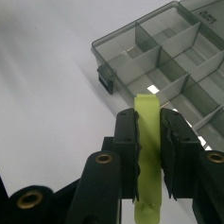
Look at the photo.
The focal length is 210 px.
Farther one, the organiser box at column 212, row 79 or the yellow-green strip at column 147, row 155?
organiser box

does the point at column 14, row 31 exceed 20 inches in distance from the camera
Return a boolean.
False

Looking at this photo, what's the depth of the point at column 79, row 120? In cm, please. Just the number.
24.8

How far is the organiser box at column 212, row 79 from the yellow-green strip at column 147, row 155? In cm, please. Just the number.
20.9

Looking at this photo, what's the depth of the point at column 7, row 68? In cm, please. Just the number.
29.2

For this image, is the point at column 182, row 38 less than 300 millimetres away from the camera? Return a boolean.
True

